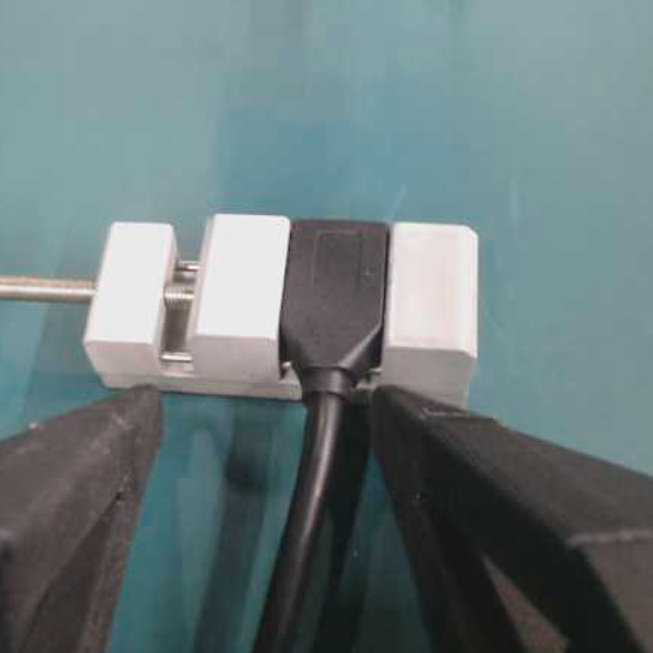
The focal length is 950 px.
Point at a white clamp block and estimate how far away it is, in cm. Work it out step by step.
Location: (428, 357)
Edges: (386, 310), (476, 317)
Apparent size = sqrt((476 - 386)^2 + (317 - 310)^2) = 90 px
Real size ≈ 1.3 cm
Distance from the camera = focal length * real size / apparent size = 950 * 1.3 / 90 = 13.7 cm
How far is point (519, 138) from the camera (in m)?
0.194
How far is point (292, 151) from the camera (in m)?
0.197
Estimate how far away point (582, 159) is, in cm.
19.0
